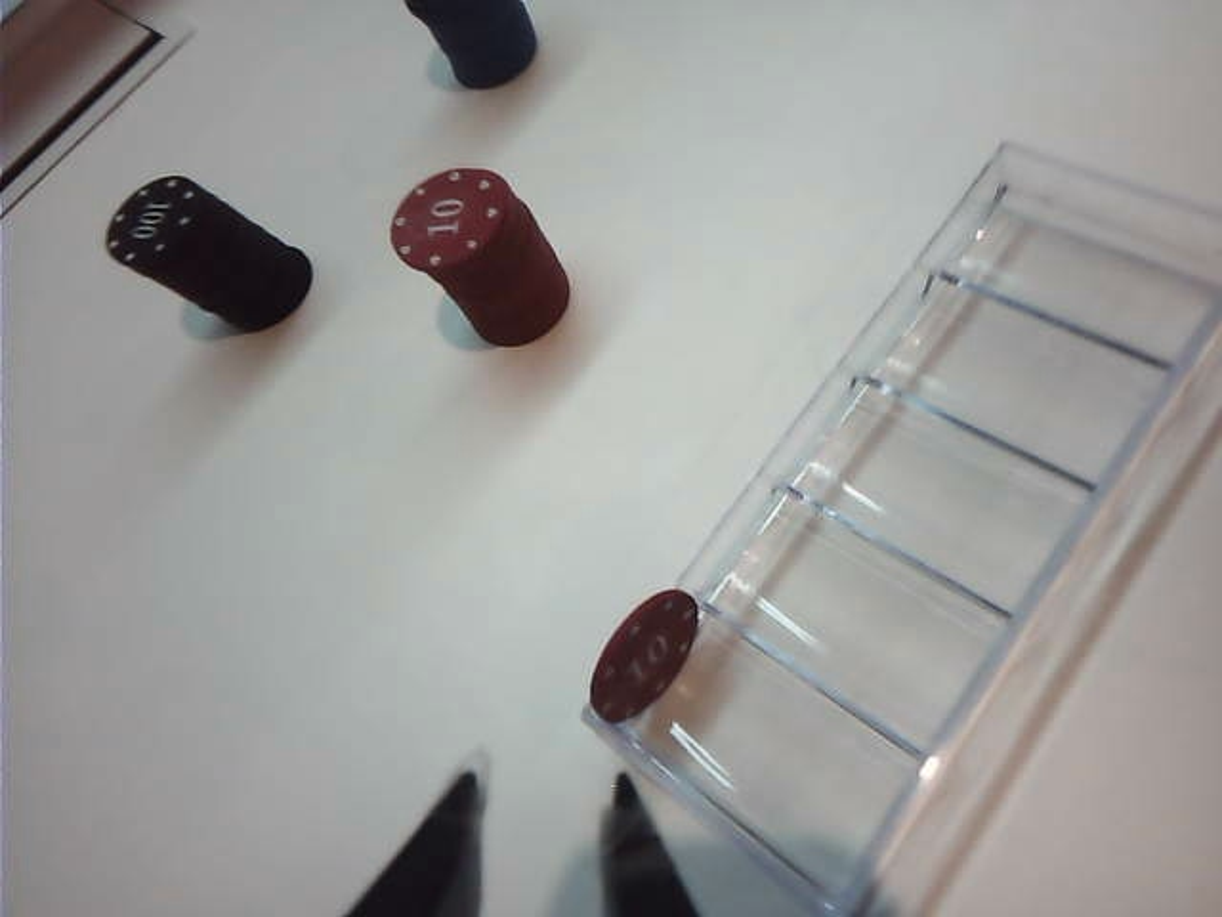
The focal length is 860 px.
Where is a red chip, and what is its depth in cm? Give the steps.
Position in the image: (646, 650)
Edges: (599, 716), (688, 597)
Span in pixels = √((688 − 599)² + (716 − 597)²) = 149 px
True span ≈ 3.7 cm
Depth = focal length × true span ÷ span in pixels = 860 × 3.7 ÷ 149 = 21.4 cm
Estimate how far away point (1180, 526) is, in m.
0.22
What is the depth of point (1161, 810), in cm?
19.5
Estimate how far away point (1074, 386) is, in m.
0.24
